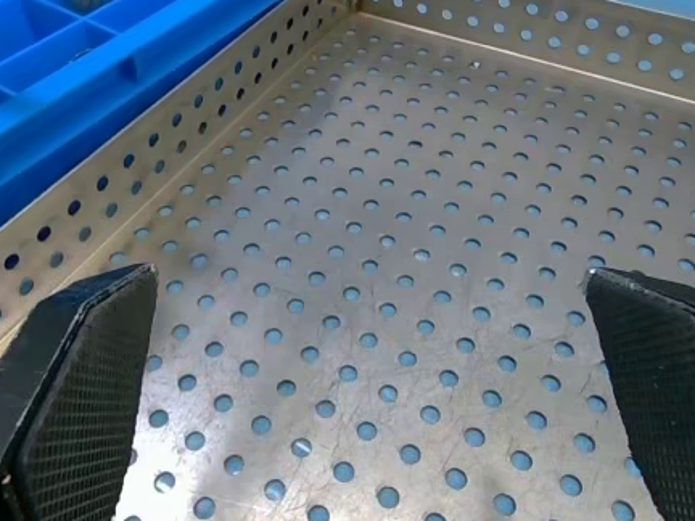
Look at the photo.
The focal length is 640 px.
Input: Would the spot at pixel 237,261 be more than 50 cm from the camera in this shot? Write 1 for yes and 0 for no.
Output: 0
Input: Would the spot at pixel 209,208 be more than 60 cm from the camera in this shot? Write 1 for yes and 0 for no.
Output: 0
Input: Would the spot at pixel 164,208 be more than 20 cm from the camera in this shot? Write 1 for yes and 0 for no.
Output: 1
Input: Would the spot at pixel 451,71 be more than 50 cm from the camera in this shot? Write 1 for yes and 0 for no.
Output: 0
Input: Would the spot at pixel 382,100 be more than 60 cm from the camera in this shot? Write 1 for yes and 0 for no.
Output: 0
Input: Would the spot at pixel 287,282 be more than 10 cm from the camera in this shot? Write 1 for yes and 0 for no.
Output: 1
